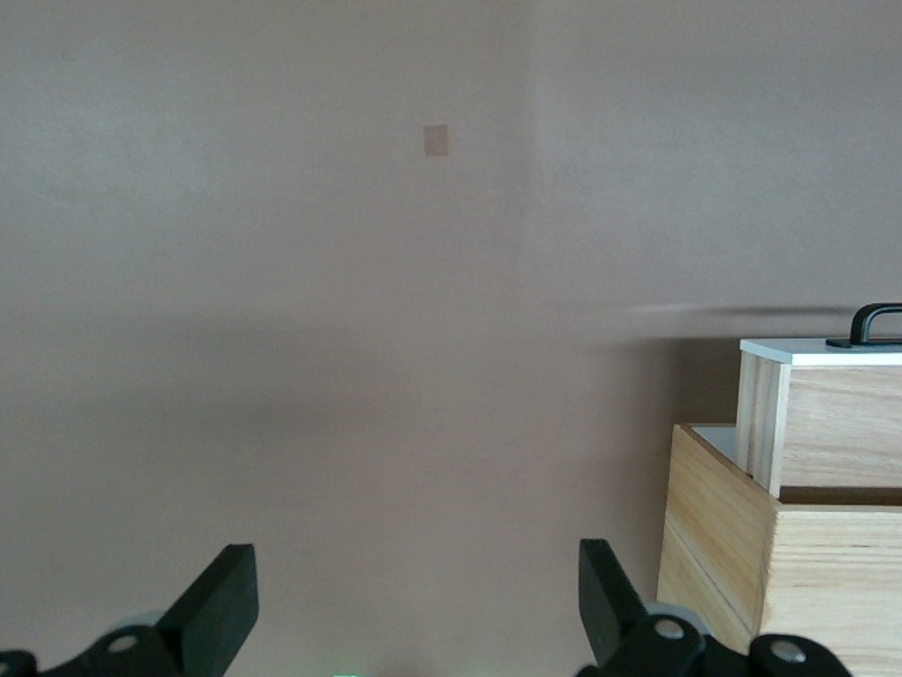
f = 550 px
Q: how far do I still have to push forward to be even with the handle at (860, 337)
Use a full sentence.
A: The forward distance from the fingertips along the tool axis to the handle at (860, 337) is 28cm.
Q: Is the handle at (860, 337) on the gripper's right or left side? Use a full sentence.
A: In this image, the handle at (860, 337) sits on the gripper's right.
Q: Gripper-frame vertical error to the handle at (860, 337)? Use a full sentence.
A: The up/down offset of the handle at (860, 337) from the tool axis, in gripper coordinates, is 4cm up.
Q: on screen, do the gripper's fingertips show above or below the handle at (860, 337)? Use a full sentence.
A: The gripper's fingertips appear below the handle at (860, 337) in the picture.
